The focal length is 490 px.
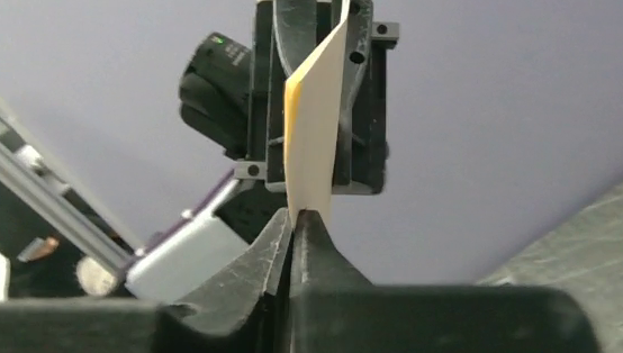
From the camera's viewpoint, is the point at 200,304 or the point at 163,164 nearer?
the point at 200,304

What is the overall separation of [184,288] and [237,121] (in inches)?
8.40

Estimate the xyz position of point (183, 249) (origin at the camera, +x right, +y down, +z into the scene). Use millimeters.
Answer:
(-116, 66, 449)

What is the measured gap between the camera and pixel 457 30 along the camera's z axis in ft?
2.311

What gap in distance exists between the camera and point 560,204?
0.804m

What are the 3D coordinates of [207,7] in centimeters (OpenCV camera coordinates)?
(-15.7, -25.6, 72.9)

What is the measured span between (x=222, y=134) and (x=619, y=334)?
54.0 cm

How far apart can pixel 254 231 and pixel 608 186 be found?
65.4 cm

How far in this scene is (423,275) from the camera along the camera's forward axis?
0.855 meters

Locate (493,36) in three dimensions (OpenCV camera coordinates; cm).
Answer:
(26.8, -20.7, 70.7)

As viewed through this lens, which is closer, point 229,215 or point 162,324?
point 162,324

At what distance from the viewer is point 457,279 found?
0.857m

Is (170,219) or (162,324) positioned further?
(170,219)

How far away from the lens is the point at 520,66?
72.4 centimetres

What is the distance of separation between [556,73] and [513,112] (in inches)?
3.32

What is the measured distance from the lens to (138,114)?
31.10 inches

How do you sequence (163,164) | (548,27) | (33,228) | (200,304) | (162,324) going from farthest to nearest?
(33,228)
(163,164)
(548,27)
(200,304)
(162,324)

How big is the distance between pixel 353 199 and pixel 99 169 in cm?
43.0

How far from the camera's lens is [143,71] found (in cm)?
76.4

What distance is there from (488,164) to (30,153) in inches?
31.58

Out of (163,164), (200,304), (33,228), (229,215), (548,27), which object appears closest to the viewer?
(200,304)

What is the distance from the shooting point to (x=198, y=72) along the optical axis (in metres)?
0.329

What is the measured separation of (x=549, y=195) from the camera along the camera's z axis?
0.799m
